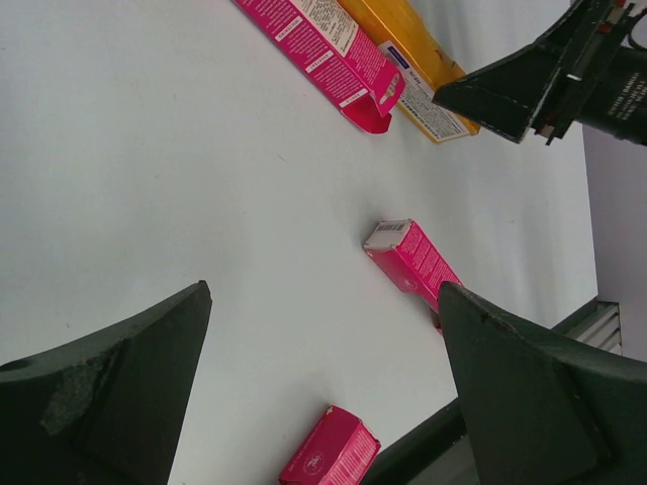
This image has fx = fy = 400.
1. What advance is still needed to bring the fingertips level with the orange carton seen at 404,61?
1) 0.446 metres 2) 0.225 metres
2)
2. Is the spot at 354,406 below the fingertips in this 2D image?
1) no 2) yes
2)
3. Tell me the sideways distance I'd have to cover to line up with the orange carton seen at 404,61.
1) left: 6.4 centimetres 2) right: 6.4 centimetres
2)
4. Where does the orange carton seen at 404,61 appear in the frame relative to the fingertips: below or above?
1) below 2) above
2)
